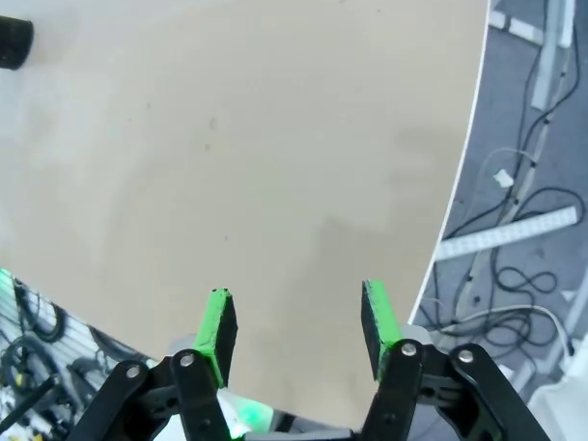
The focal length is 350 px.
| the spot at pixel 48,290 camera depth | 421 millimeters |
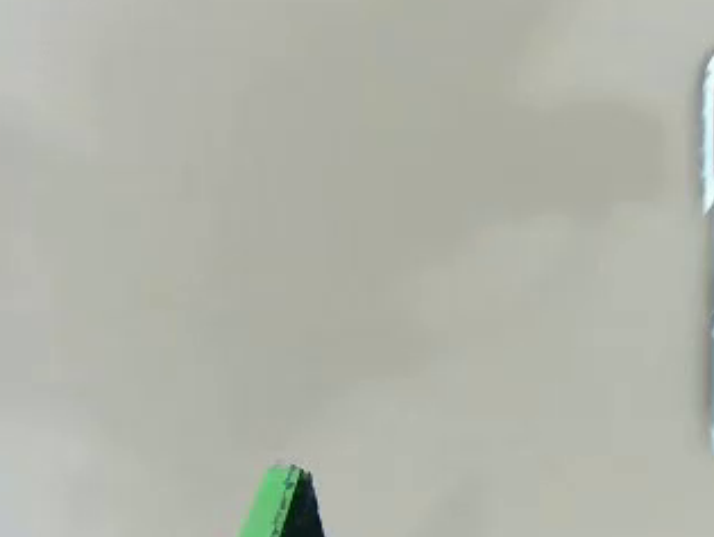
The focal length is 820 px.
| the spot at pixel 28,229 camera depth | 293 millimeters |
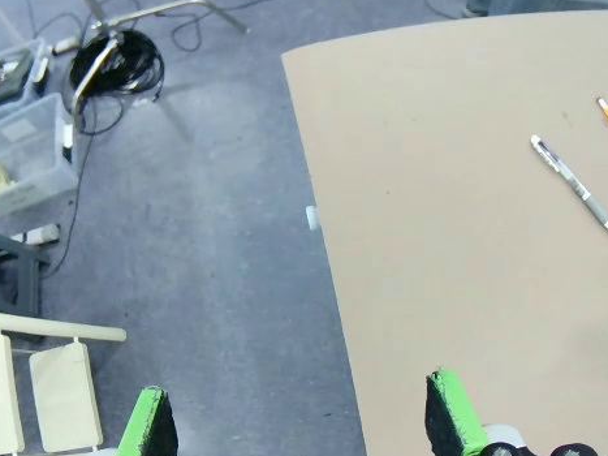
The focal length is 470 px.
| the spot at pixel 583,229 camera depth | 453 millimeters |
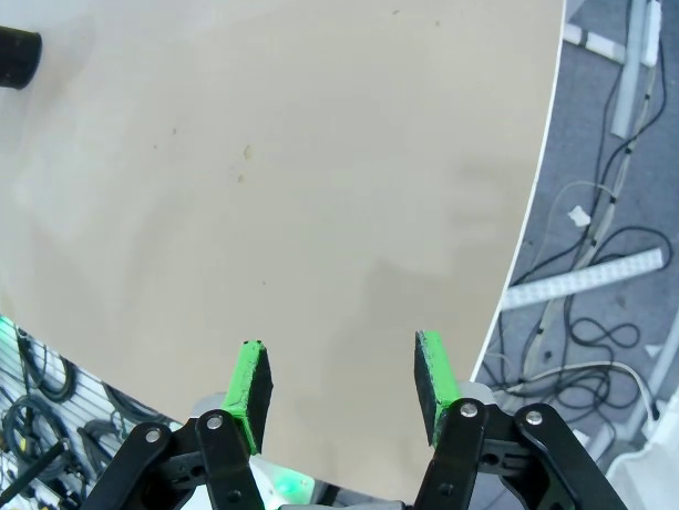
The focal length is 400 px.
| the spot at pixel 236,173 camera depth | 323 millimeters |
